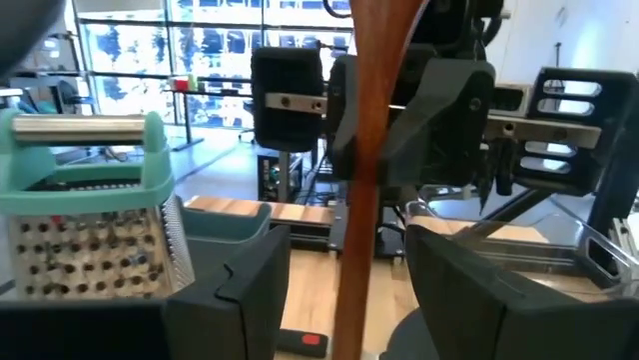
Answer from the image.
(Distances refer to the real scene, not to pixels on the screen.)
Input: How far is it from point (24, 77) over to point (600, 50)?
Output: 590.0 centimetres
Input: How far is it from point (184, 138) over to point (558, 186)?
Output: 469.8 centimetres
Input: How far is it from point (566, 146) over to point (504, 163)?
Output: 2.7 centimetres
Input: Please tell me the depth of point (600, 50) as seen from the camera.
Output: 322.2 centimetres
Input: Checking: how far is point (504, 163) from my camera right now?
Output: 16.9 centimetres
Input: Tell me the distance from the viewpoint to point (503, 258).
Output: 53.1 centimetres
